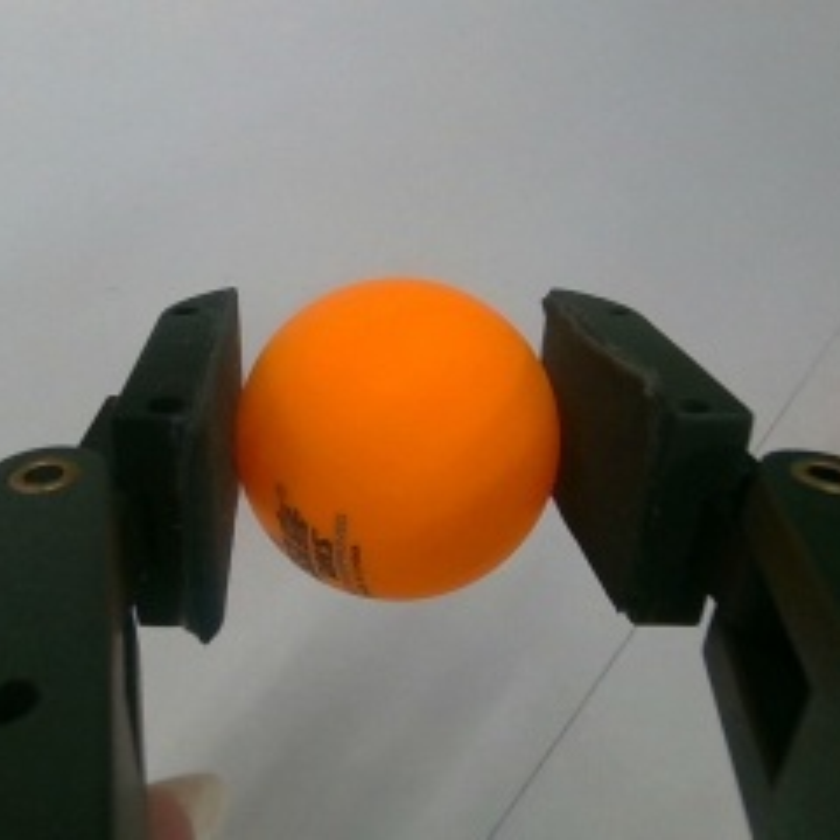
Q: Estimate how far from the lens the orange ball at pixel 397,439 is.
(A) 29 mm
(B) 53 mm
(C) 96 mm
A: C
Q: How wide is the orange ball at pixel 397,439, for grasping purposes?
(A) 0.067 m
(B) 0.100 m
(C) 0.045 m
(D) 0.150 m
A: C
